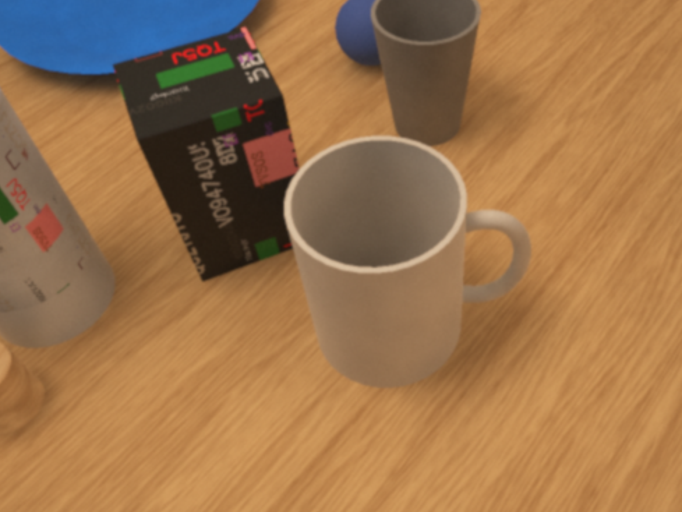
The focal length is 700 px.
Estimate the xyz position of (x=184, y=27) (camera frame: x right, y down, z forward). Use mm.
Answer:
(-134, -199, 633)

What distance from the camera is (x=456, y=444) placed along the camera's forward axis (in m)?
0.38

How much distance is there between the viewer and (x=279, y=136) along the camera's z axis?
15.66 inches

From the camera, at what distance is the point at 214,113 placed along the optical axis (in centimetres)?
37.3

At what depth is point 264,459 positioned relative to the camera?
388mm

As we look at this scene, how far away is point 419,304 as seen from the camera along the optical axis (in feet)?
1.12

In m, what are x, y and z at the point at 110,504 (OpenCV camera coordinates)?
(-0.119, 0.130, 0.384)

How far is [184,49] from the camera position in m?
0.41

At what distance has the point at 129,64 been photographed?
0.41 meters

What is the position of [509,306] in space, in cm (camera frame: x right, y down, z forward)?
(10.5, 3.1, 42.8)

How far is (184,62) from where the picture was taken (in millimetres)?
402

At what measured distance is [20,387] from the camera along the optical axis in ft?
1.32
